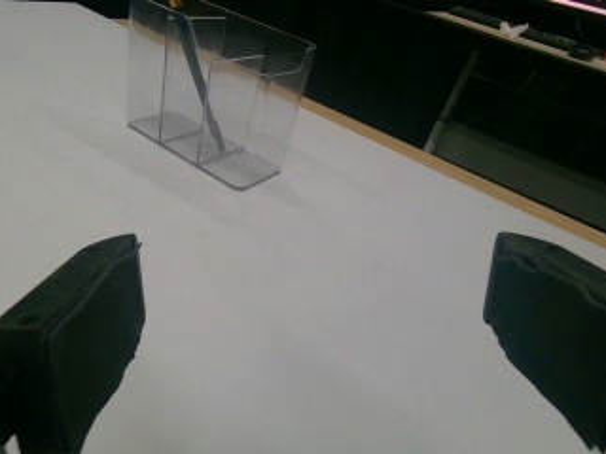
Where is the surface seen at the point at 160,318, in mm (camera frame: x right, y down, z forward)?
(-68, 44, 192)

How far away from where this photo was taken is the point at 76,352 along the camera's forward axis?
61 millimetres

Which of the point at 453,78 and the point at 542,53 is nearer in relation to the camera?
the point at 542,53

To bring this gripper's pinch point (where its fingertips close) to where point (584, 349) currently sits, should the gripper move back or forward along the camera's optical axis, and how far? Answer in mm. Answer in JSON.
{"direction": "back", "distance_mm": 43}

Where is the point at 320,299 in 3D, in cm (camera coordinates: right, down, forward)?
(1.0, 4.1, 23.4)

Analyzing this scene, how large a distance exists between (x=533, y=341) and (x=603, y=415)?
0.052 ft

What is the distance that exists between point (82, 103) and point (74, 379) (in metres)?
0.35

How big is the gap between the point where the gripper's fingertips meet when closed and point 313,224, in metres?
0.18

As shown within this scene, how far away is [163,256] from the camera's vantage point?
0.740ft

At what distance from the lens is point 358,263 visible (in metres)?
0.27

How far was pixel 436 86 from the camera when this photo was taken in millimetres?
1597

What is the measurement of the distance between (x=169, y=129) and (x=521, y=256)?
0.28 metres

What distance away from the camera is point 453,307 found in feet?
0.86

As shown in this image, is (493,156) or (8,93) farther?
(493,156)

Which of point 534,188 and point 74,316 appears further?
point 534,188

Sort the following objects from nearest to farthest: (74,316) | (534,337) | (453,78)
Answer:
(74,316)
(534,337)
(453,78)

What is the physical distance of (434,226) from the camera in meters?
0.34

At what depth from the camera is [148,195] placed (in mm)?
266

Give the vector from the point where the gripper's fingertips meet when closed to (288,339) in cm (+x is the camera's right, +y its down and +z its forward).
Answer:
(-0.9, 4.9, 9.1)

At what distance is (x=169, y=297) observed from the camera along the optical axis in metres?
0.20

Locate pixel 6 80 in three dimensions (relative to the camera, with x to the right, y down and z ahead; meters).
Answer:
(-0.259, -0.129, 0.342)

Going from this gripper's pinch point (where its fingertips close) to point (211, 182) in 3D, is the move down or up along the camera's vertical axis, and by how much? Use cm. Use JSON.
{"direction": "up", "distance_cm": 3.9}

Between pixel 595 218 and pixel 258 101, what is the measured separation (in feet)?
5.71

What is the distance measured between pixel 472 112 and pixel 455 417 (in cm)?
163.1

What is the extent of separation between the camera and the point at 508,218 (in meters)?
0.39

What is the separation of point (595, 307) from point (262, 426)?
13.3 centimetres

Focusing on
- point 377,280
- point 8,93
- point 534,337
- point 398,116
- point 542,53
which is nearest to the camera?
point 534,337
